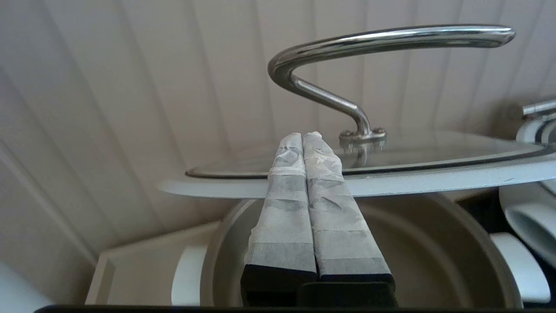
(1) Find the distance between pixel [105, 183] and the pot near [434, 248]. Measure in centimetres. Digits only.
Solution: 49.2
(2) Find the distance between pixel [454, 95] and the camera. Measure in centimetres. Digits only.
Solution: 51.4
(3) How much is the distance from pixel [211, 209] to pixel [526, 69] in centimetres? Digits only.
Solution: 62.2
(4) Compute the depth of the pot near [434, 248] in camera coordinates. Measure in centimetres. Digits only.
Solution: 37.7
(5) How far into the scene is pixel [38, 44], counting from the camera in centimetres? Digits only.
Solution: 33.8
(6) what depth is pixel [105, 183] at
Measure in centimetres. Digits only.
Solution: 44.9
